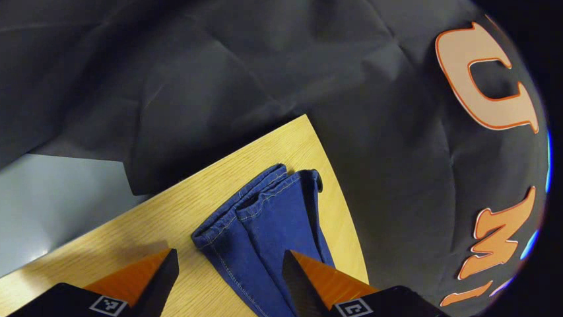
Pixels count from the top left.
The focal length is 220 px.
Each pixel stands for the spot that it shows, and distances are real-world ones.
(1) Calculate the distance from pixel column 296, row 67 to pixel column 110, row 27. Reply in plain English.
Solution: Pixel column 296, row 67 and pixel column 110, row 27 sit about 0.452 m from each other.
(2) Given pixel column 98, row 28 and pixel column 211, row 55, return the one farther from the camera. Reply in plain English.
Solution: Between pixel column 98, row 28 and pixel column 211, row 55, the object deeper in the scene is pixel column 211, row 55.
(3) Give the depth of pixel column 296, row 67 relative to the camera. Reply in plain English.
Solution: The z-distance from the camera to pixel column 296, row 67 is 0.491 m.
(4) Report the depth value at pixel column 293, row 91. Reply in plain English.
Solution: The distance between the camera and pixel column 293, row 91 comes out to 0.537 m.
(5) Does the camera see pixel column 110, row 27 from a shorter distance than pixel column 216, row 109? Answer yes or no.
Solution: Yes
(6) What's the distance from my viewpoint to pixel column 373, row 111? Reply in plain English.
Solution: From the lens, pixel column 373, row 111 is about 0.496 m away.
